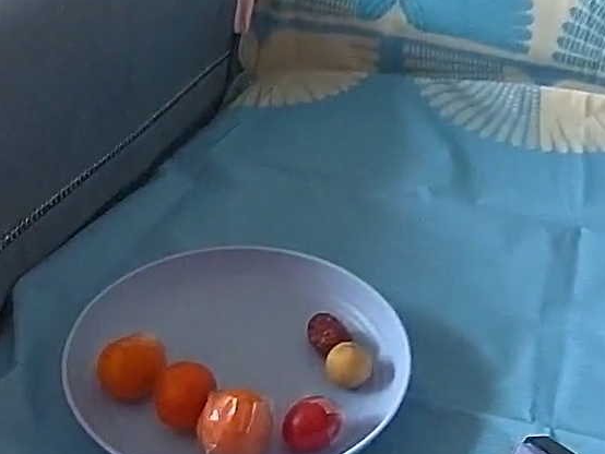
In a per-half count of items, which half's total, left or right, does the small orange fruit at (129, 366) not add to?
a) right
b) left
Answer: a
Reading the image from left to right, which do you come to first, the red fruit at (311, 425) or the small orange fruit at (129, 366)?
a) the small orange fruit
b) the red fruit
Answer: a
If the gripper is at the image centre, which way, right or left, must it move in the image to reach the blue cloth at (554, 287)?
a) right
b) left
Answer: a
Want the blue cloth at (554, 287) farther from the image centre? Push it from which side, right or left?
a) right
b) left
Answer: b
